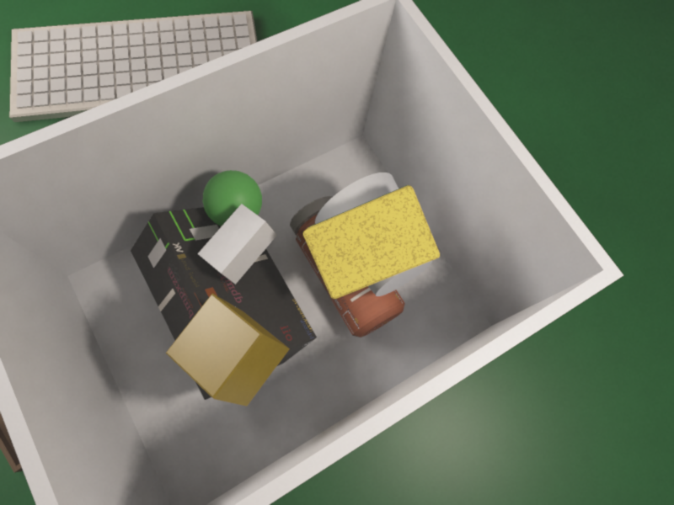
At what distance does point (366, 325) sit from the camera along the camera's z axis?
19.60 inches

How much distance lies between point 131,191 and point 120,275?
12.3 cm

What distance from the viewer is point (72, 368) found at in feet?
1.37

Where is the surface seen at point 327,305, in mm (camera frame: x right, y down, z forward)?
(-11, 59, 559)

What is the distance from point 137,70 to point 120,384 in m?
0.38

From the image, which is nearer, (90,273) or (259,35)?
(90,273)

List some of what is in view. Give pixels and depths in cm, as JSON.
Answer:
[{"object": "sponge", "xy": [371, 242], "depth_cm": 41.2}, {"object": "ball", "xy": [230, 195], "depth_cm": 46.2}, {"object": "keyboard", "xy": [113, 59], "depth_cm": 62.7}, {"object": "block", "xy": [238, 243], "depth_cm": 43.5}]

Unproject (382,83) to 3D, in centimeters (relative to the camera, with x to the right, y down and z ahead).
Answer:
(4.8, -17.6, 52.3)

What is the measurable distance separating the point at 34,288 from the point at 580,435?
1.824 feet

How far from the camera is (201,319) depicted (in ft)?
1.25

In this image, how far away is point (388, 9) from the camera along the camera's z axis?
43.9 centimetres

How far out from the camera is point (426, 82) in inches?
17.73

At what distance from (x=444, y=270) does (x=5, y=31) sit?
0.63 metres

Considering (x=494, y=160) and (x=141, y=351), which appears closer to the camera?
(x=494, y=160)

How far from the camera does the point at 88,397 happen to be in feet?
1.38

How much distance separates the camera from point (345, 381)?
533mm

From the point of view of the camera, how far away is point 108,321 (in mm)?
533

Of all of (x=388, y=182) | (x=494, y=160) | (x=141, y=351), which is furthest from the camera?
(x=141, y=351)
